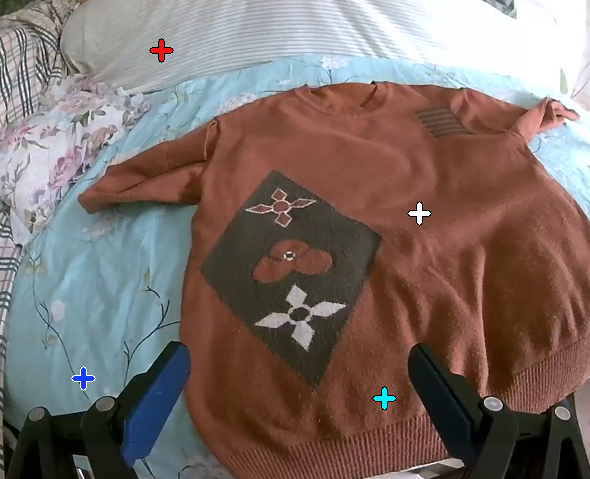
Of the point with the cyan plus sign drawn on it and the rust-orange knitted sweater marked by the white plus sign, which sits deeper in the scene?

The rust-orange knitted sweater marked by the white plus sign

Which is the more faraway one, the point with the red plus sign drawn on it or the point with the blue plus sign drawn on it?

The point with the red plus sign drawn on it

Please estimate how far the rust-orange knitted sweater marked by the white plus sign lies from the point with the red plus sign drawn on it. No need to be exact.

64 cm

